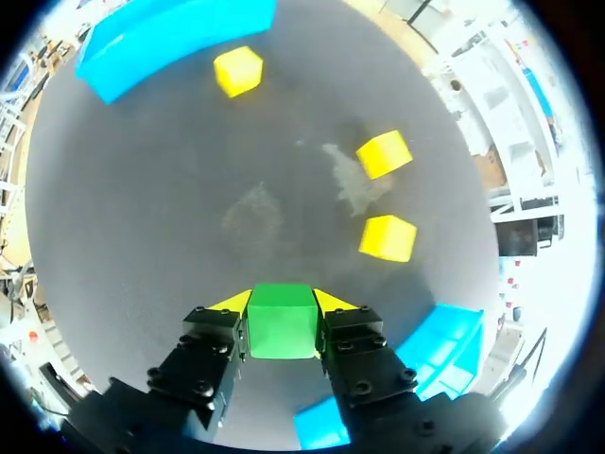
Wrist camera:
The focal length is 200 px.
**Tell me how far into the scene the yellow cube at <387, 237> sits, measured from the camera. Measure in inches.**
It's roughly 5.2 inches from the lens.

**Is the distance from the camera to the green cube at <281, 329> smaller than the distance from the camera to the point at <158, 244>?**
Yes

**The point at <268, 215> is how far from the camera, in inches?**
5.9 inches, roughly.

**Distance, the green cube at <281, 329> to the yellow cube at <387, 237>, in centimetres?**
That's roughly 9.7 centimetres.

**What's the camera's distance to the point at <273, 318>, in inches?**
I'd say 3.3 inches.

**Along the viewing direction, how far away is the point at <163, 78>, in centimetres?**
I'd say 14.0 centimetres.

